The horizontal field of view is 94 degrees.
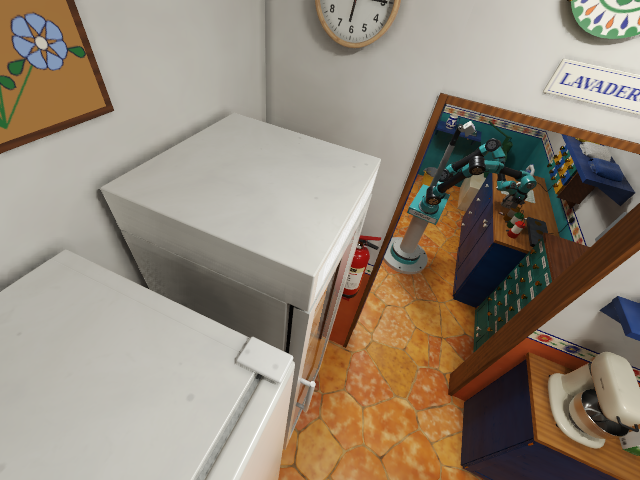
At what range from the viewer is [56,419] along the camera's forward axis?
50.2cm

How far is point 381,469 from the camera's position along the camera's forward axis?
202.4 cm

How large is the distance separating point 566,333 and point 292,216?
5.601ft

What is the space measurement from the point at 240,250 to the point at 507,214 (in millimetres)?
2736

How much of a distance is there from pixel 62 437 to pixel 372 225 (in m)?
1.424

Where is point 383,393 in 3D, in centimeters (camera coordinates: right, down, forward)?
(50.6, 122.3, 237.5)

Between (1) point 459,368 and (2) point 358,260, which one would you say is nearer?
(2) point 358,260

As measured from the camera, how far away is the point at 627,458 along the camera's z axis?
4.725 feet

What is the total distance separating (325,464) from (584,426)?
1492 millimetres

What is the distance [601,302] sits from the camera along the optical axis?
1.405m

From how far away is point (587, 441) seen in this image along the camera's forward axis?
1.442 meters

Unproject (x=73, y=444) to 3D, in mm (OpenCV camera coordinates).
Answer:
(-398, 330, 481)

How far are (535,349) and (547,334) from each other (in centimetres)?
16.1

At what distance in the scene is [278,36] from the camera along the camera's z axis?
1.228 meters

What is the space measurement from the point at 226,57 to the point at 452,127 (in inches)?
146.76

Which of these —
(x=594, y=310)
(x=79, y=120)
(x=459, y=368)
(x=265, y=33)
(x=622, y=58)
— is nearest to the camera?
(x=79, y=120)

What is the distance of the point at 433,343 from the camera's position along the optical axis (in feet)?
8.979

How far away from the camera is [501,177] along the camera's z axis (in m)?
2.570

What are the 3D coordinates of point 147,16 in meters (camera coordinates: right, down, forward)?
(-0.442, -0.573, 0.764)

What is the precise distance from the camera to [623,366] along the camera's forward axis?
4.582 feet

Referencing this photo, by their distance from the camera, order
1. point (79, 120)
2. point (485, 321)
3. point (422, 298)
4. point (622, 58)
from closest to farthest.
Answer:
1. point (79, 120)
2. point (622, 58)
3. point (485, 321)
4. point (422, 298)

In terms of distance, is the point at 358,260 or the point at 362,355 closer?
the point at 358,260

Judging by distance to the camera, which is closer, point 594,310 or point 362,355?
point 594,310
